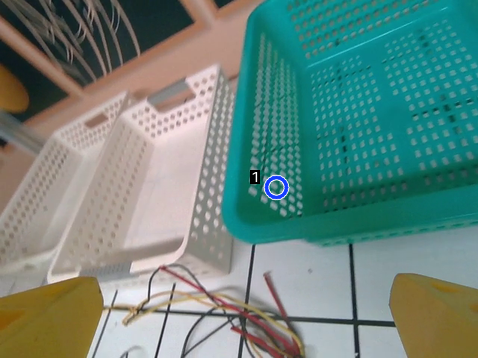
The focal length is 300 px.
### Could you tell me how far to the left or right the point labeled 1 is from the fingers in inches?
right by 1.2

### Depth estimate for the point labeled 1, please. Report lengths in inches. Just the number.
10.5

